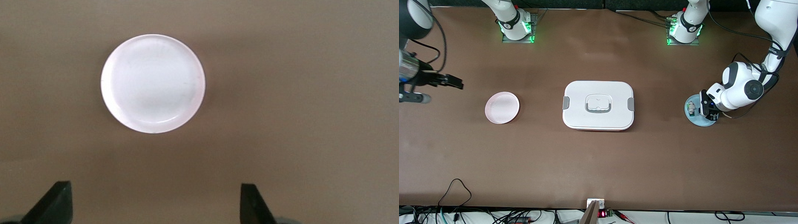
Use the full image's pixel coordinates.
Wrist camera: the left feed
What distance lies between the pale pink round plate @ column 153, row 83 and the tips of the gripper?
372 mm
